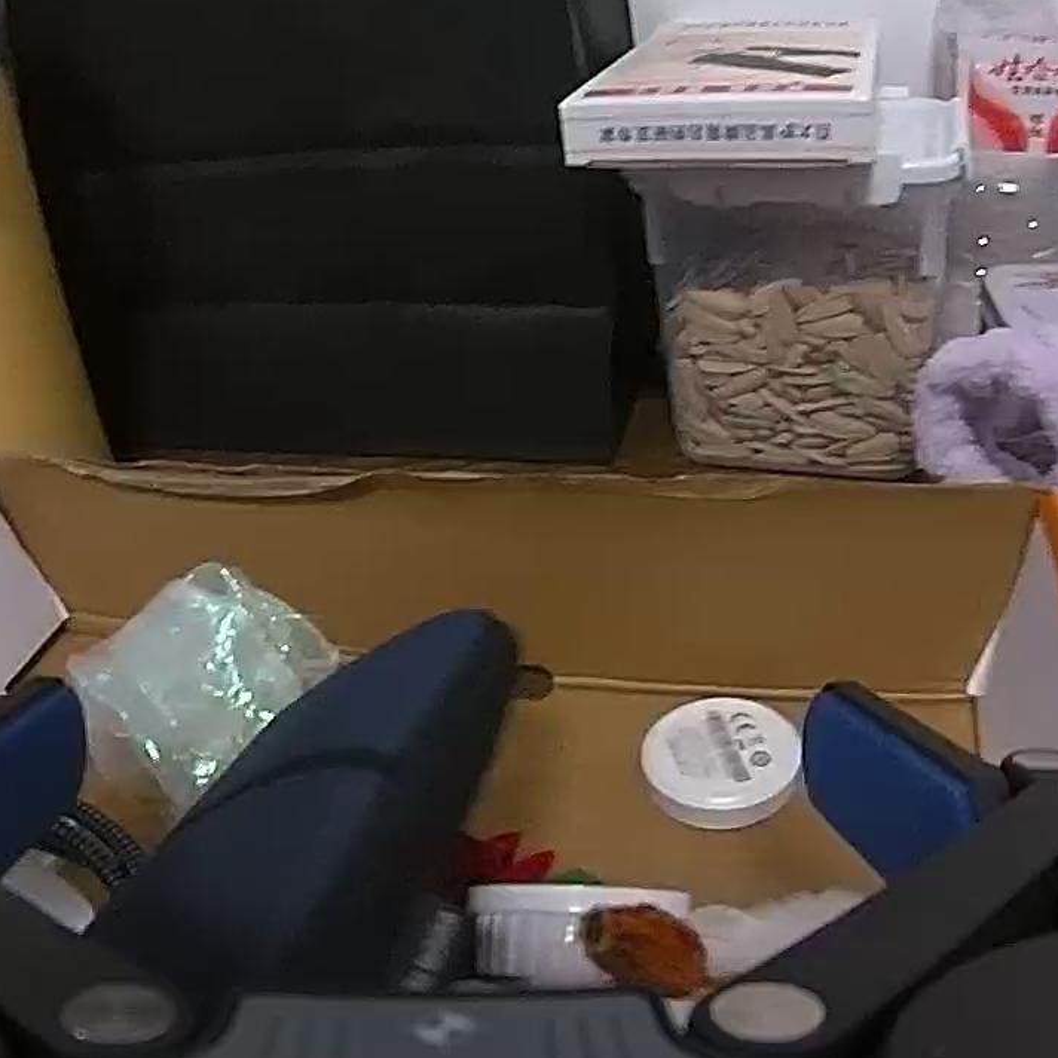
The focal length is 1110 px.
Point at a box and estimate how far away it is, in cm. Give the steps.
Position in the image: (648, 592)
Opposite edges: (538, 845), (591, 470)
Size in pixels = sqrt((591 - 538)**2 + (845 - 470)**2) = 379 px
Physical size ~ 9.7 cm
Distance = focal length * physical size / size in pixels = 1110 * 9.7 / 379 = 28.4 cm
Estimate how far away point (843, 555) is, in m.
0.267
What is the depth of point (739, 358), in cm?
38.8
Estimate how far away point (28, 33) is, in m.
0.445
